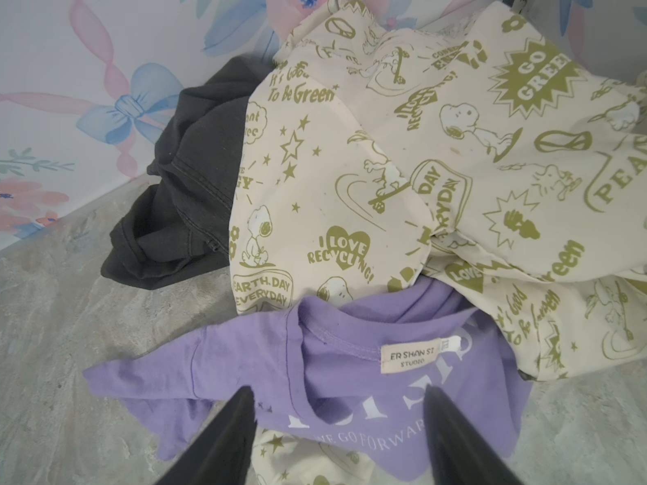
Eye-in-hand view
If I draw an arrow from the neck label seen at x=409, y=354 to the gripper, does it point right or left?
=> left
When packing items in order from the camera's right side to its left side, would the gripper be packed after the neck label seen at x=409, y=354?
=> yes
